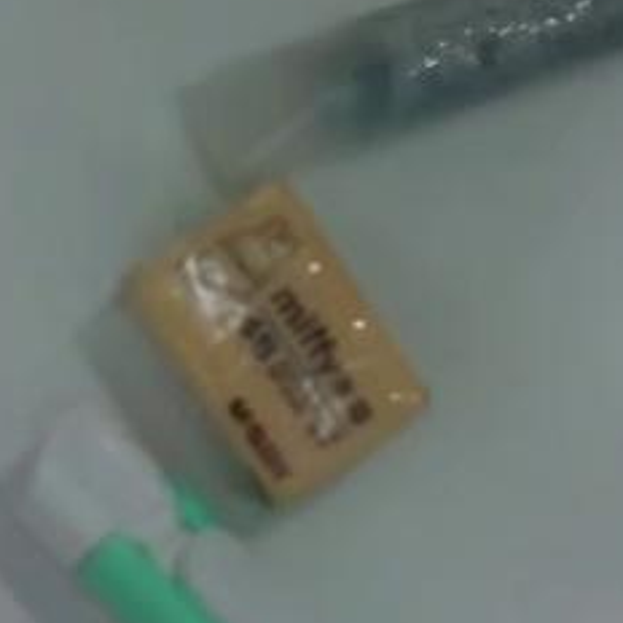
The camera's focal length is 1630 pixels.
Q1. The tan eraser less wide than 1 cm? (Y/N)
A1. N

Q2. What's the real length of the tan eraser, longest dimension in cm? A rough figure will do. Digits only.
A2. 3

Q3. How far away does the tan eraser sit from the point where this was shot in cm? A rough figure will do. Digits only.
A3. 18

